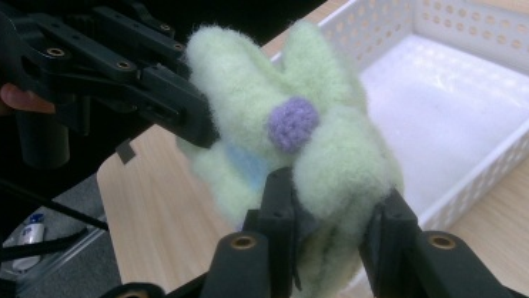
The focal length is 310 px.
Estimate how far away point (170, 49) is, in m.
0.162
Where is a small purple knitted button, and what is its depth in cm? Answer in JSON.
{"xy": [294, 117], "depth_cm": 8.4}
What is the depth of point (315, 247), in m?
0.087
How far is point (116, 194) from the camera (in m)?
0.392
